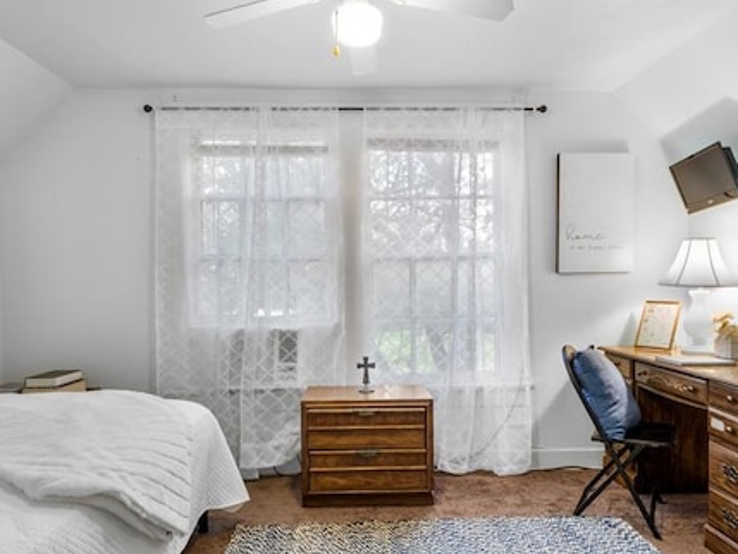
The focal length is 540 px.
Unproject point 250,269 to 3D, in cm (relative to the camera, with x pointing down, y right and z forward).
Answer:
(-4, -72, 328)

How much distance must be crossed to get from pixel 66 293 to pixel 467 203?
2.57m

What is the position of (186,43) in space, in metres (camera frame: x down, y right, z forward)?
(-1.18, -0.93, 2.82)

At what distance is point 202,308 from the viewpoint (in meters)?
3.32

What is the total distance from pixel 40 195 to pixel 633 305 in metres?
3.83

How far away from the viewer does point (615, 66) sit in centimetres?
314

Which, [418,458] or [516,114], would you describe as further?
[516,114]

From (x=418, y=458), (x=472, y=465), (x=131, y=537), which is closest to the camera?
(x=131, y=537)

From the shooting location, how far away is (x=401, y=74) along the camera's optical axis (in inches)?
127

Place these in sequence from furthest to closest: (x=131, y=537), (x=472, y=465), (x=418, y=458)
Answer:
(x=472, y=465) > (x=418, y=458) > (x=131, y=537)

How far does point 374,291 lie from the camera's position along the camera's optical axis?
3.37m

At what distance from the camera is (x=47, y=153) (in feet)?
11.1

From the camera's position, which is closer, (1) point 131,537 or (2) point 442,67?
(1) point 131,537

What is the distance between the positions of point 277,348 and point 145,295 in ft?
2.98

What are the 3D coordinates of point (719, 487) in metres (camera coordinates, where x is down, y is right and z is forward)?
(0.93, 1.54, 2.33)

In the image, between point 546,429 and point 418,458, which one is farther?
point 546,429

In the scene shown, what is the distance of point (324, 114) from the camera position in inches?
132

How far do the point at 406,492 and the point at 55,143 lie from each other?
2979mm

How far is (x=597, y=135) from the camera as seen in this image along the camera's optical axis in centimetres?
354

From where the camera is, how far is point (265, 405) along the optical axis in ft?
10.8

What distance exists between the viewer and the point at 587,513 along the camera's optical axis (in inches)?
108

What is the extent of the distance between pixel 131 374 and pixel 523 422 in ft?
8.17

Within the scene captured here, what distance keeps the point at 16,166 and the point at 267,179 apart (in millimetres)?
1580
